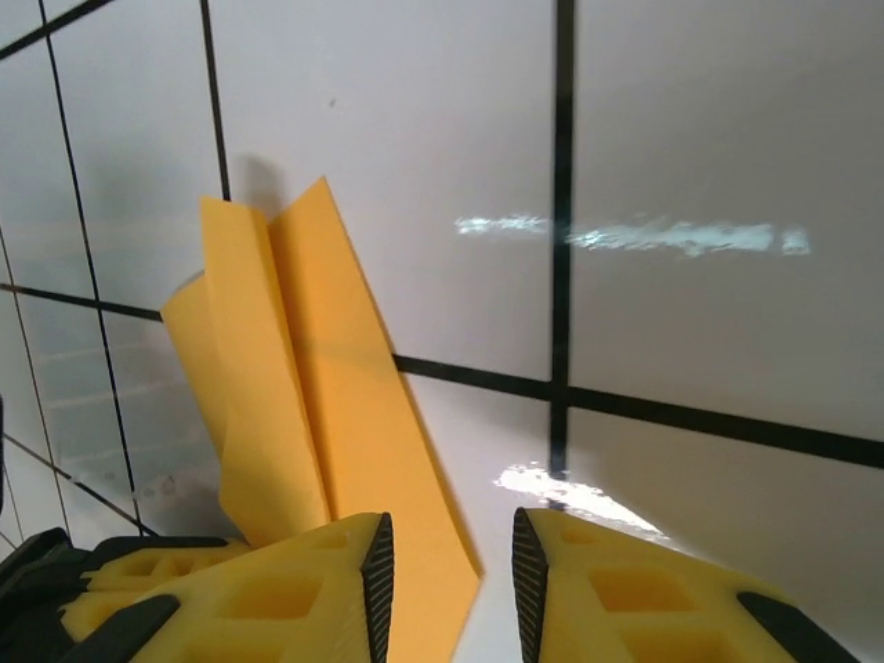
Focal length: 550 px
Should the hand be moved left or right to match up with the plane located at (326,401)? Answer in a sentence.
Horizontally, the plane located at (326,401) is offset from the gripper to the left.

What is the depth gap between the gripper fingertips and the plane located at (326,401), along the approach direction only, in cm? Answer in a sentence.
The approach-axis offset between the TCP and the plane located at (326,401) is 5.1 cm.

